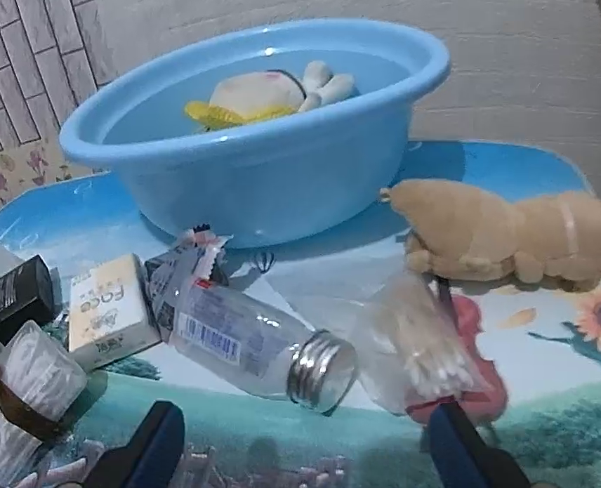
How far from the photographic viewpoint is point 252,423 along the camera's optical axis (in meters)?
0.171

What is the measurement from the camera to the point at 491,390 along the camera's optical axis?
16.4 centimetres

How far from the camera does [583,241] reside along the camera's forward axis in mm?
170

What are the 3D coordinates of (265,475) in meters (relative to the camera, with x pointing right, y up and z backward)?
(-0.014, -0.090, -0.152)

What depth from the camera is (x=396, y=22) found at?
26.45 inches

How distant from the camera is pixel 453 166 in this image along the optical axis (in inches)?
11.97

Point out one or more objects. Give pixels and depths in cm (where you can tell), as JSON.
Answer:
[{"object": "tissue pack", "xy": [112, 311], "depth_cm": 20.7}, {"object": "blue basin", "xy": [256, 149], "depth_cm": 18.5}, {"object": "clear bottle", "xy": [263, 343]}, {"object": "tan plush", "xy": [509, 234], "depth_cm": 18.6}, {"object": "soft toy", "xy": [270, 93], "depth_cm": 29.0}]

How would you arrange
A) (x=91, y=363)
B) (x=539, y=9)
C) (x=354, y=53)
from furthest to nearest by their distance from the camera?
1. (x=539, y=9)
2. (x=354, y=53)
3. (x=91, y=363)

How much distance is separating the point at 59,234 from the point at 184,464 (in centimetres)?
25.5

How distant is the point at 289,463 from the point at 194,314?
76mm

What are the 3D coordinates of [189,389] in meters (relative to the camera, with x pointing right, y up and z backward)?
(-0.052, -0.067, -0.189)

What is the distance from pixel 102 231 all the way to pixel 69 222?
0.053m

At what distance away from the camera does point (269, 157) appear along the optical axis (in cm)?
19.4

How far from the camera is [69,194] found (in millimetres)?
392

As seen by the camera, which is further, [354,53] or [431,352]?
[354,53]

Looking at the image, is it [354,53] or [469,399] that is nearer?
[469,399]

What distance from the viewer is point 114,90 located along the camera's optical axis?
12.00 inches

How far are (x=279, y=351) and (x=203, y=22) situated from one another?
0.728 meters
